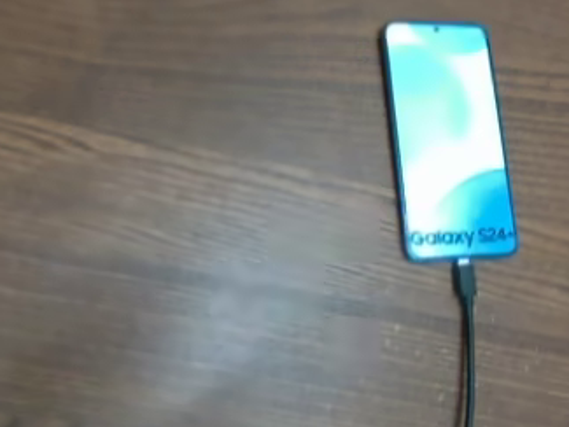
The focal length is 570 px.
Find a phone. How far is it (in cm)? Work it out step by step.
Location: (445, 111)
Edge pixels: (436, 24), (462, 257)
Apparent span = √((462 − 436)² + (257 − 24)²) = 234 px
Real span ≈ 15.5 cm
Distance = focal length × real span / apparent span = 570 × 15.5 / 234 = 37.8 cm
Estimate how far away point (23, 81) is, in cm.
32.6
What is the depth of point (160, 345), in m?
0.315
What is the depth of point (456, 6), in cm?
39.2
